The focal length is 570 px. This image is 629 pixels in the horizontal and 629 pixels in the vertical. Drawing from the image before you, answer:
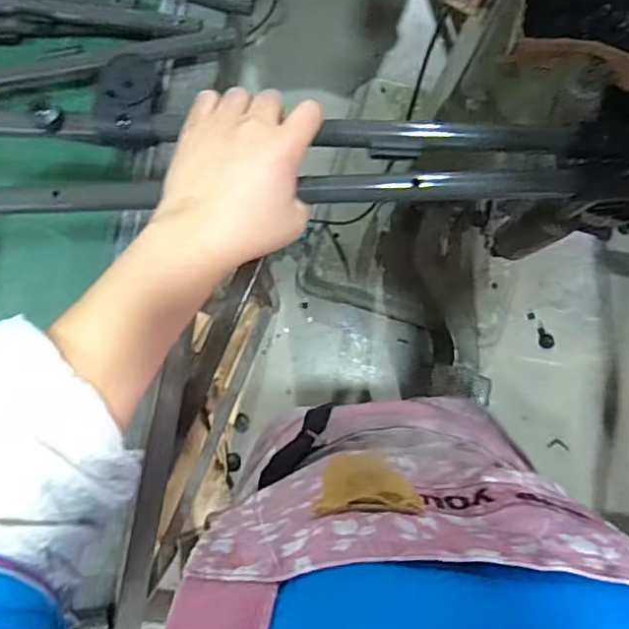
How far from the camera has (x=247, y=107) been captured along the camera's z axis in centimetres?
35.0

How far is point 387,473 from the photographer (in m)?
0.28

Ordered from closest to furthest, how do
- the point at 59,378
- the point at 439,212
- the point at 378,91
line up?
the point at 59,378 < the point at 439,212 < the point at 378,91

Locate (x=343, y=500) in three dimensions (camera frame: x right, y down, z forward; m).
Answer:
(0.013, 0.082, 0.267)

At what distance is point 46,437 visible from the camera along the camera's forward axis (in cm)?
28.5

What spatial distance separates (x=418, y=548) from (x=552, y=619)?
0.05 m

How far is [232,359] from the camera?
4.255ft

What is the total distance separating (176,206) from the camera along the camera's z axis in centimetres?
33.1

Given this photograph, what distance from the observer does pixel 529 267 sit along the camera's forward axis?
1371mm

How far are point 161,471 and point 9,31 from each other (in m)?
0.46

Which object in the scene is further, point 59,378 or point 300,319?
point 300,319

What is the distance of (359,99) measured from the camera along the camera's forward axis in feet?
4.47

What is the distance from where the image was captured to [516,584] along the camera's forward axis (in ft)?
0.70

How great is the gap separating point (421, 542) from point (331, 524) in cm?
3.8

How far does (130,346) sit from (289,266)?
107.6 centimetres

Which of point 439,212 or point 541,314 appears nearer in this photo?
point 439,212

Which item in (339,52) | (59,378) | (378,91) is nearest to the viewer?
(59,378)

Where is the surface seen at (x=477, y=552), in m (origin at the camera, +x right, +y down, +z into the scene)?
(0.060, 0.087, 0.224)

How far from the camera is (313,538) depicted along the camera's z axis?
0.24m

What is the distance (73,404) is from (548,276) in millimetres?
1304

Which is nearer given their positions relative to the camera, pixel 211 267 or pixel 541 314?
pixel 211 267

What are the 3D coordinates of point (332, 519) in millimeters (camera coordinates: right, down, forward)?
(7, 85, 254)

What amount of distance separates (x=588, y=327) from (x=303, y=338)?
0.69 meters
